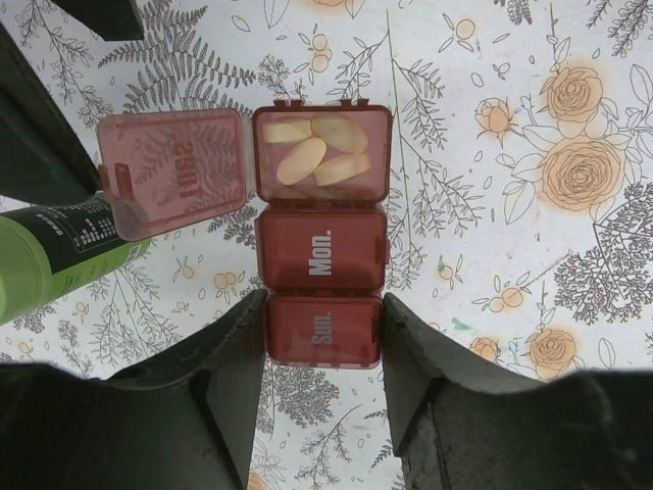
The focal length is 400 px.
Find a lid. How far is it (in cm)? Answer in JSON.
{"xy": [176, 168], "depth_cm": 9.4}
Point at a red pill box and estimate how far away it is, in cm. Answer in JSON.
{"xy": [318, 332], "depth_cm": 13.0}
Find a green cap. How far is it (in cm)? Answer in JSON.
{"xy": [26, 273], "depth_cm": 17.6}
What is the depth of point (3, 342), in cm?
31.9
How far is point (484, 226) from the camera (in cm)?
22.9
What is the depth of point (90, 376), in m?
0.31
